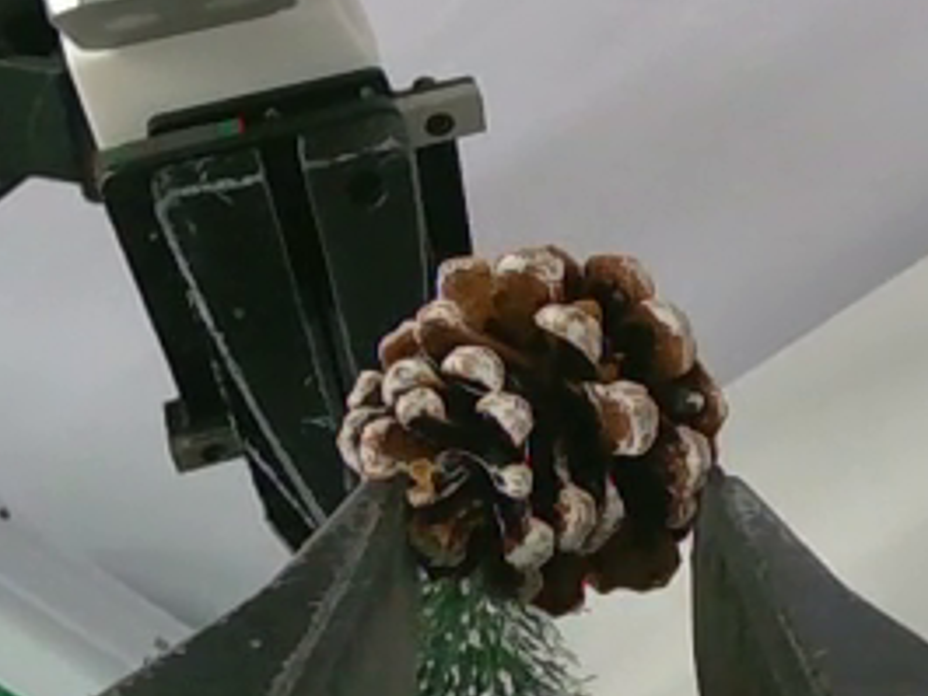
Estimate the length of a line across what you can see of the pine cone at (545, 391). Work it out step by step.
Physical span ~ 3.7 cm
Edges: (481, 574), (593, 257)
Span in the image = sqrt((593 - 481)**2 + (574 - 257)**2) = 336 px
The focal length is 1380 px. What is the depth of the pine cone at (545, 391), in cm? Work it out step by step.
Depth = focal length * physical span / span in the image = 1380 * 3.7 / 336 = 15.2 cm
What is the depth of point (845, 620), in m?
0.099
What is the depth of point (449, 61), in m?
0.786
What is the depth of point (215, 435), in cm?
32.2
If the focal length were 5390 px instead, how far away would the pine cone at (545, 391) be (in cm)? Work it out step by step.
Depth = focal length * physical span / span in the image = 5390 * 3.7 / 336 = 59.4 cm
